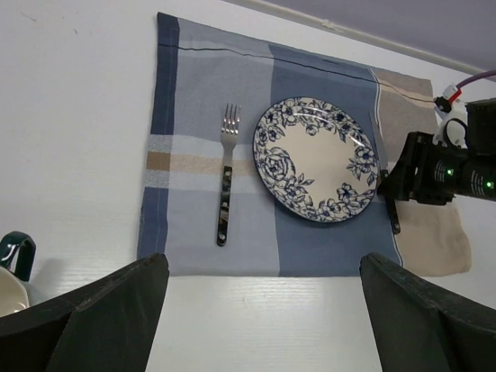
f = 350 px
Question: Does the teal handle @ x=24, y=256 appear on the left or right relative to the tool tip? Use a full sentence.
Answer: The lateral correction needed for the teal handle @ x=24, y=256 is to the left.

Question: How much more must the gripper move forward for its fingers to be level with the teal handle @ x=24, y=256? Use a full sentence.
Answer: The teal handle @ x=24, y=256 lies ahead of the gripper tips, along the gripper axis, by 100 millimeters.

